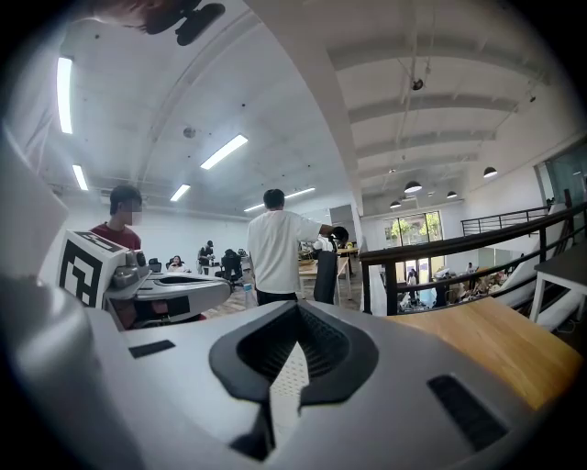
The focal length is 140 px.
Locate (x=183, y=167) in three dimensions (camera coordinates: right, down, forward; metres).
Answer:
(-3.162, -1.819, 3.027)

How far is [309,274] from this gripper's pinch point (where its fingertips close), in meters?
1.505

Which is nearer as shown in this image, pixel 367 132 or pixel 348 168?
pixel 348 168

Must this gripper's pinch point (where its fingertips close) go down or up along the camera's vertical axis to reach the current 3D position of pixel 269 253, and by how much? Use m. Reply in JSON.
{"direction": "down", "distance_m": 0.114}

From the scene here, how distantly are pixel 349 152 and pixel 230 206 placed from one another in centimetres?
573.4

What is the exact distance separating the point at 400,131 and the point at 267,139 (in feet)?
11.042

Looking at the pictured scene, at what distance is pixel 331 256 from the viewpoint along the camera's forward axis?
3.313 ft

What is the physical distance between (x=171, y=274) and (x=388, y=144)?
190.42 inches

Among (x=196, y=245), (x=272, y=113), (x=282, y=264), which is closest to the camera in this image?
(x=282, y=264)

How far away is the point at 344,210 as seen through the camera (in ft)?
16.864

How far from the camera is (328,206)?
5301 mm

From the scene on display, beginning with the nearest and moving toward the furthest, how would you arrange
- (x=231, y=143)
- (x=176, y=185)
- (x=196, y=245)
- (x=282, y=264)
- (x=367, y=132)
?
(x=282, y=264), (x=231, y=143), (x=367, y=132), (x=176, y=185), (x=196, y=245)

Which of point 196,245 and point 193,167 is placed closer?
point 193,167

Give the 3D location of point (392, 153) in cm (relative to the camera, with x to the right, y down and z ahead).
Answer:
(284.5, -237.7, 337.2)

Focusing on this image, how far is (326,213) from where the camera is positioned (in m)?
5.359

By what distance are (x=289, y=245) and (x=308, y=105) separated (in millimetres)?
2686

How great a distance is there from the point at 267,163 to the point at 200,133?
200.4cm

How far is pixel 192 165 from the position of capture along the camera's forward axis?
3.076m

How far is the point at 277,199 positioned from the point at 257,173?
3.617m

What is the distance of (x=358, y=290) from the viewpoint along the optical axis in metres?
2.582

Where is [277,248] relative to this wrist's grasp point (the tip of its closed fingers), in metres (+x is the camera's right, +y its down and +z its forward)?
(-0.150, 0.069, 0.973)

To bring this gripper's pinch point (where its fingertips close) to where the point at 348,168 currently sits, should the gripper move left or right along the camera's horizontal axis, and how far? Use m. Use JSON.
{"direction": "right", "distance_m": 0.783}

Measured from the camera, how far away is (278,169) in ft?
13.835

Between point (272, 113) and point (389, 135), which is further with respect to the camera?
point (389, 135)

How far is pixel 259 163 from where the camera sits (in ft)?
12.355

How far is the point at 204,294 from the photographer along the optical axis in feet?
0.426

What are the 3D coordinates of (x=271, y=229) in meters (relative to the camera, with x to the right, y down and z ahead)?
(-0.199, -0.022, 1.073)
